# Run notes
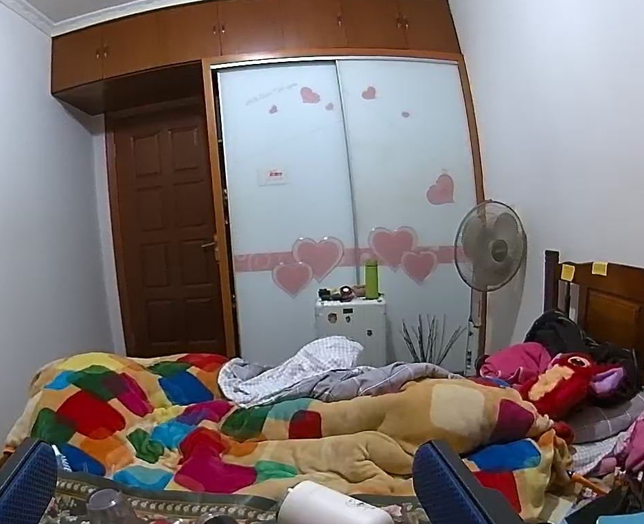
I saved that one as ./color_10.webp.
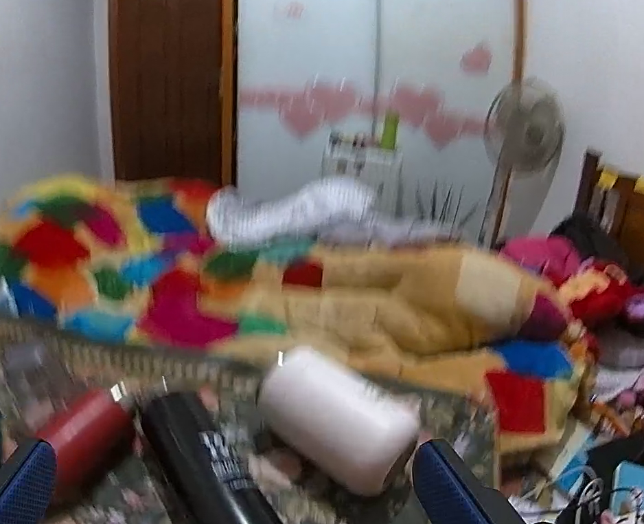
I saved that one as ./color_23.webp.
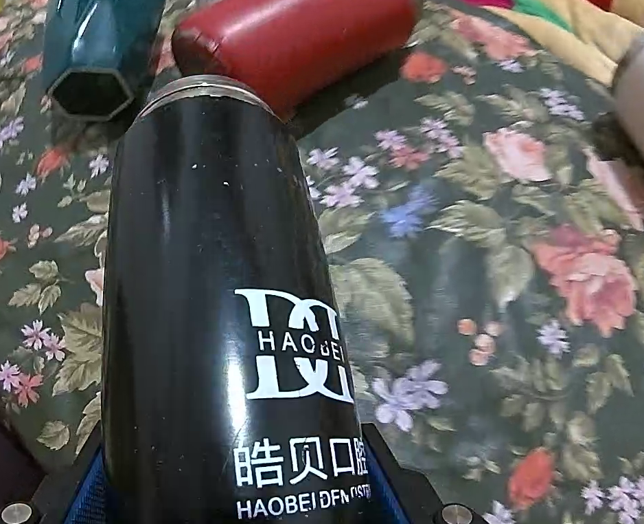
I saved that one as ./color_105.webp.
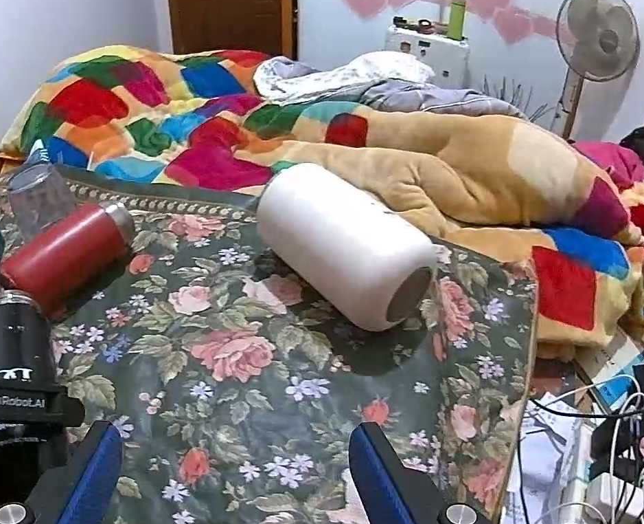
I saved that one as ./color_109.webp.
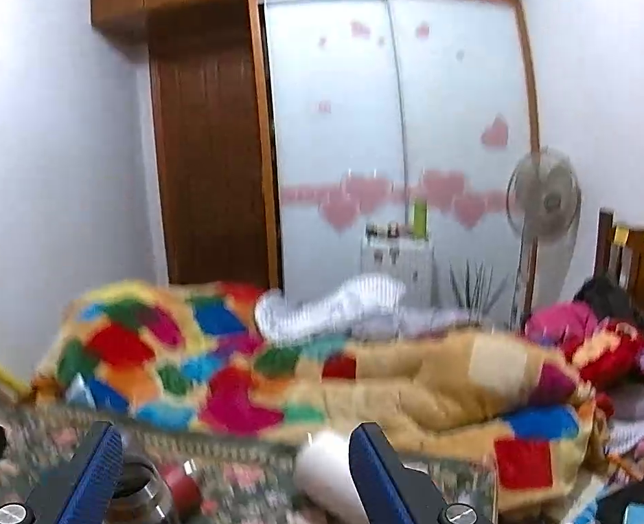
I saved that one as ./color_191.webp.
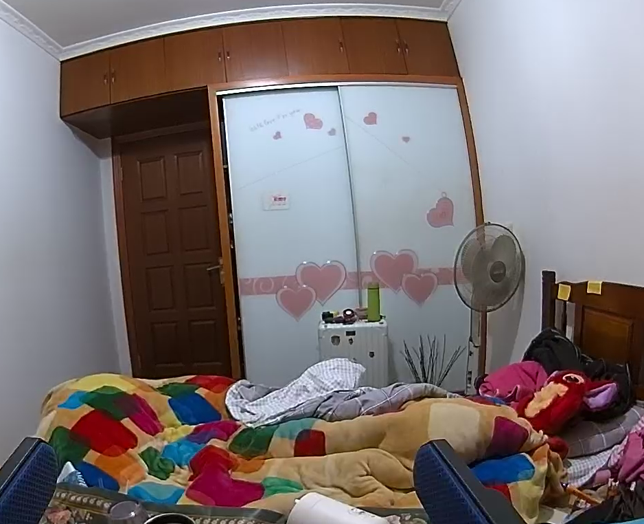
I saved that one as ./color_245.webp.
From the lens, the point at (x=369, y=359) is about 7 feet away.
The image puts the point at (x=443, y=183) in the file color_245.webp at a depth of 8 feet.
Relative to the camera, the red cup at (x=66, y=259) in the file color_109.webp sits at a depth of 1 foot.
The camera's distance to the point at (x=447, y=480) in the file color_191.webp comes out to 2 feet.
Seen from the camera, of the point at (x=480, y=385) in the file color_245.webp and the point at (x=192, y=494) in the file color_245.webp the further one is the point at (x=480, y=385) in the file color_245.webp.
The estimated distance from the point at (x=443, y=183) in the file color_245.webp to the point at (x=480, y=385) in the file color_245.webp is 4 feet.
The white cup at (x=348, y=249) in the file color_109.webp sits 1 foot from the camera.
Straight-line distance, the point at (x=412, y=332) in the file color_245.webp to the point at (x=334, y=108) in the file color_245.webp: 4 feet.
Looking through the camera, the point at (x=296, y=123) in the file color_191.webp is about 7 feet away.
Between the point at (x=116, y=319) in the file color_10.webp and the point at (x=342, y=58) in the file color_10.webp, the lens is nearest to the point at (x=342, y=58) in the file color_10.webp.
